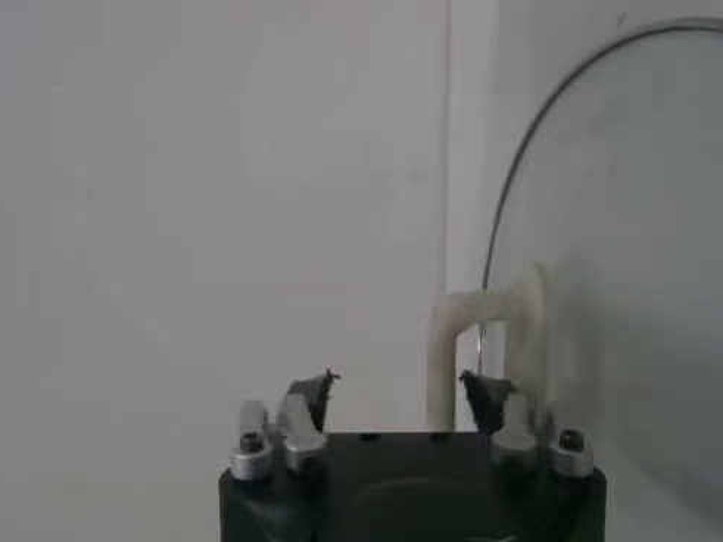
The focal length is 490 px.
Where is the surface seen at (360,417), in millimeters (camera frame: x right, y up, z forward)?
(-1, -157, 519)

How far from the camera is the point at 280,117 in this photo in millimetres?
461

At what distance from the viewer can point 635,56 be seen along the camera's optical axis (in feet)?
0.590

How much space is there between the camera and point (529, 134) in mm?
274

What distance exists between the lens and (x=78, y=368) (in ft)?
1.525

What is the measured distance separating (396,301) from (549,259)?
0.261 meters

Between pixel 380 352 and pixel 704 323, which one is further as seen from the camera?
pixel 380 352

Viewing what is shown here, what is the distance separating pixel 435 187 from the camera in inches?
19.27

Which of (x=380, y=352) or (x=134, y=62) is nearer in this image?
(x=134, y=62)

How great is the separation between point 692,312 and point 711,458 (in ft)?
0.146

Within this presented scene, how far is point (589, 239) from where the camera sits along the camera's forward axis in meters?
0.212

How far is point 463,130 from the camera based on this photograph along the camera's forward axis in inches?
16.49

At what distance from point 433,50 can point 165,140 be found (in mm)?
268

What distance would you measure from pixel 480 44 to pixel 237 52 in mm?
222

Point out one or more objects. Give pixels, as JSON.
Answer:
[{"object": "handle", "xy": [477, 307]}]

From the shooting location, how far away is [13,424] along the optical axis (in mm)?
469

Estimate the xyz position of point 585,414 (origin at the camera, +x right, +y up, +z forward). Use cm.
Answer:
(10.3, -6.6, 21.9)
